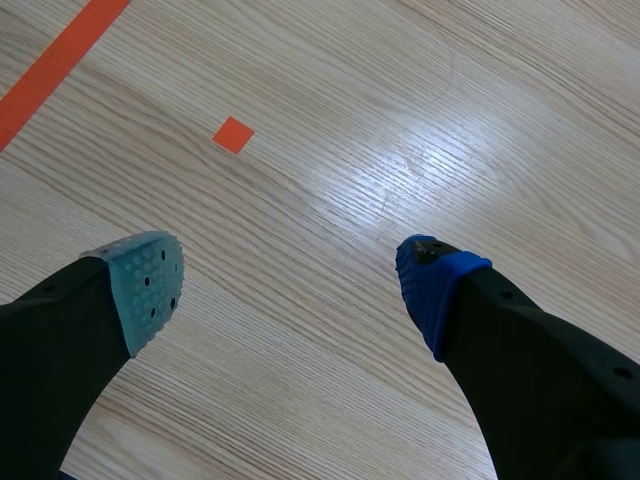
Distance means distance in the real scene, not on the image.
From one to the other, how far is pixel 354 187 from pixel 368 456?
0.553ft

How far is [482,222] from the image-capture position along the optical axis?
0.897 ft

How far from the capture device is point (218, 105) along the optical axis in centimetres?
25.8

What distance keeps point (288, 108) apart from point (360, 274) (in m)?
0.123

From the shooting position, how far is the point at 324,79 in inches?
10.86

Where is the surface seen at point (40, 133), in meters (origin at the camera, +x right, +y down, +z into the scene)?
(-0.173, -0.063, 0.234)

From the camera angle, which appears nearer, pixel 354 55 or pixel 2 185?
pixel 2 185

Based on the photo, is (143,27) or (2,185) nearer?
(2,185)

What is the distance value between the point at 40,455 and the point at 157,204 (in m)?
0.185

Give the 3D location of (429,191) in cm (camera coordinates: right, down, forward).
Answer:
(7.1, -3.2, 27.0)

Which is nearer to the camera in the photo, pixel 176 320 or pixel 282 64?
pixel 176 320

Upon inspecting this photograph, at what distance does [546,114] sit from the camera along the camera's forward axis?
0.300 m

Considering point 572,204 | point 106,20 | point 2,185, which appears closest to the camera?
point 2,185

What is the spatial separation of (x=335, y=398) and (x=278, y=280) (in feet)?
0.262

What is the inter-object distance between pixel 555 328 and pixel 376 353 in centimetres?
18.5

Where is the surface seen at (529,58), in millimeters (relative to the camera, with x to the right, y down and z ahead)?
(164, -145, 312)

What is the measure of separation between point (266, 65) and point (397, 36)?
0.104 m

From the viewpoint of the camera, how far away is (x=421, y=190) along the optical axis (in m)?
0.270

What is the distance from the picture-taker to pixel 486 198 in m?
0.277

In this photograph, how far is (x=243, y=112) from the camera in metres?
0.260

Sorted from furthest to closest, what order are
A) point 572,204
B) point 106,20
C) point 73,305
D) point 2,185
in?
point 572,204 → point 106,20 → point 2,185 → point 73,305

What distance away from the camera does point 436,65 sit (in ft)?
0.965

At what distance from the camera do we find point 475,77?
0.298 m
